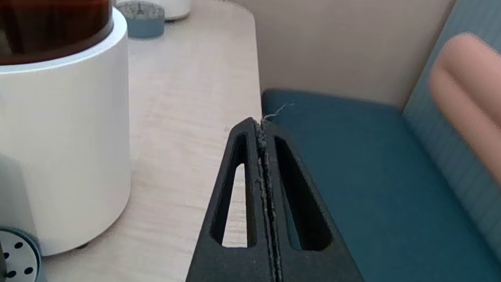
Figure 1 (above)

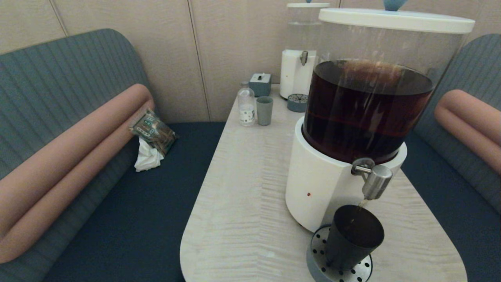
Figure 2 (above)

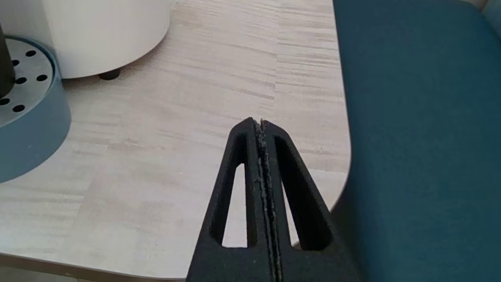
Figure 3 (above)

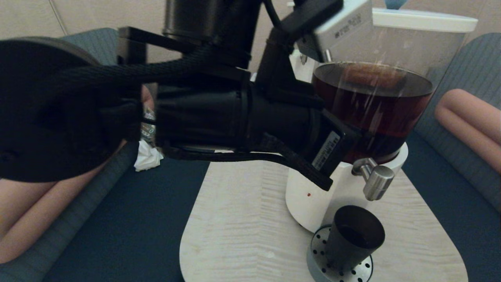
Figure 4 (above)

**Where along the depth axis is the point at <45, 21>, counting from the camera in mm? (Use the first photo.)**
282 millimeters

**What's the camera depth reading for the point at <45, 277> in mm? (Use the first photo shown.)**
361 millimeters

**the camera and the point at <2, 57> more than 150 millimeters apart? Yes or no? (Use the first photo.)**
Yes

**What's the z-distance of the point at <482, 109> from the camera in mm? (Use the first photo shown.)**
1002 millimeters

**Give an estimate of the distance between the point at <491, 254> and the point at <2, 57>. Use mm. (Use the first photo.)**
1003 millimeters

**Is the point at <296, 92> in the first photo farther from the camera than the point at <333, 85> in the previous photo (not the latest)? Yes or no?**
Yes

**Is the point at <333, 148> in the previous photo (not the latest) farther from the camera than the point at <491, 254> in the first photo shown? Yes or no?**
No

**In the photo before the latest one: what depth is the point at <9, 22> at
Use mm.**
286 millimeters

